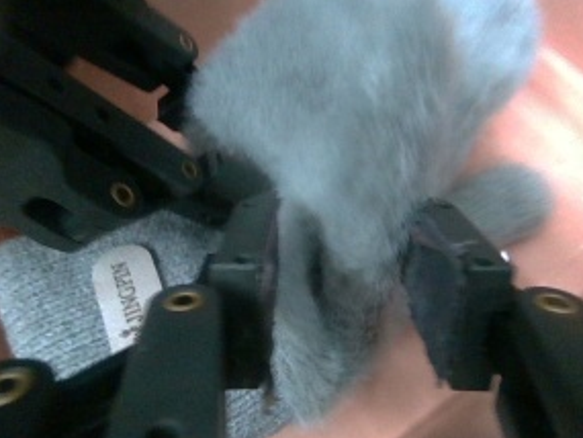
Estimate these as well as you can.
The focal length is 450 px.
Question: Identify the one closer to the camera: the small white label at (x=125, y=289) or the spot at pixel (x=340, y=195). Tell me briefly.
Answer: Should be the spot at pixel (x=340, y=195).

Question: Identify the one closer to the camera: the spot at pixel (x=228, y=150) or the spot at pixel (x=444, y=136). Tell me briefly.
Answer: Should be the spot at pixel (x=444, y=136).

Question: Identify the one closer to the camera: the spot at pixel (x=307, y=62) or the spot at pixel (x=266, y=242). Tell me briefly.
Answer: Should be the spot at pixel (x=266, y=242).

